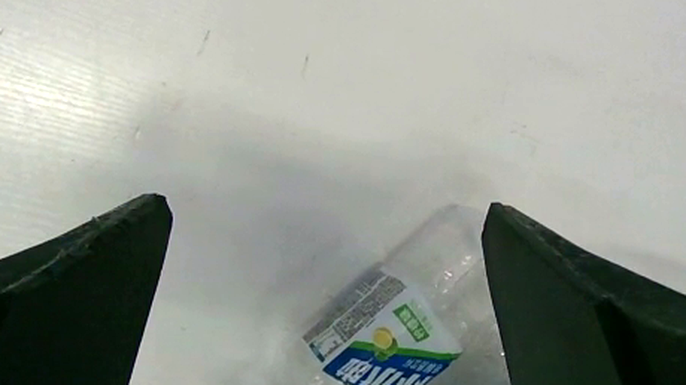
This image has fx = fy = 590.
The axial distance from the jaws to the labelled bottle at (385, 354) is 35mm.
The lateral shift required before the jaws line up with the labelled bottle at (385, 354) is 27mm right.
